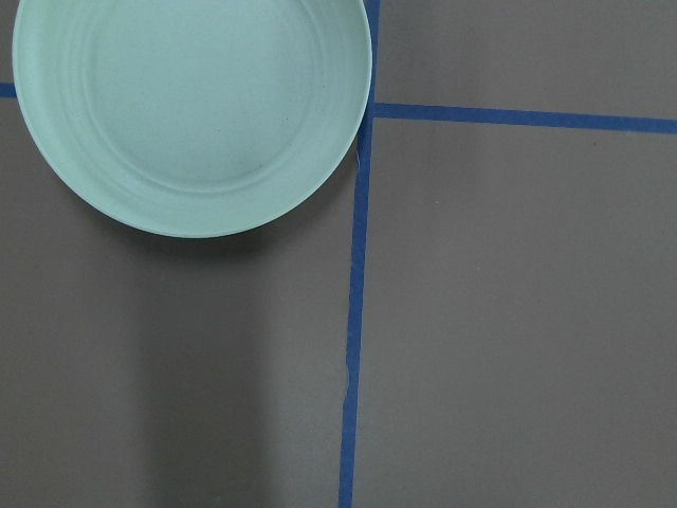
Q1. Camera-to-mint plate at column 191, row 105 range?
A1. roughly 0.337m

Q2. What's the straight distance from the mint plate at column 191, row 105 over to the surface at column 226, row 133?
A2. roughly 0.030m

Q3. Checking: how far is the surface at column 331, row 73 from the surface at column 68, row 234?
A3. roughly 0.216m

Q4. Need depth of the surface at column 554, row 472 from the camera.
A4. roughly 0.364m

Q5. Is the surface at column 536, row 175 less than 0.3m from the camera? True or false?
A5. false

Q6. Estimate how far from the lens the surface at column 344, row 332 is.
A6. roughly 0.354m

Q7. For this image, is the surface at column 515, row 229 less than 0.66m away from the camera? True or false?
A7. true

